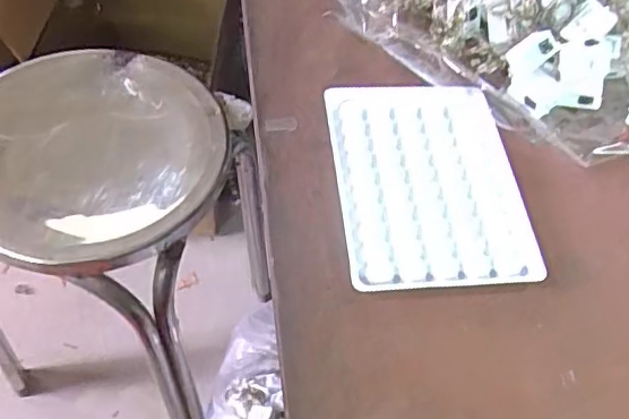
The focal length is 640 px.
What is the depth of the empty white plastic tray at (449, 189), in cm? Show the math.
Endpoints: (325, 92), (546, 276)
Real size ~ 15.2 cm
Apparent size = sqrt((546 - 325)**2 + (276 - 92)**2) = 288 px
Depth = focal length * real size / apparent size = 640 * 15.2 / 288 = 33.8 cm
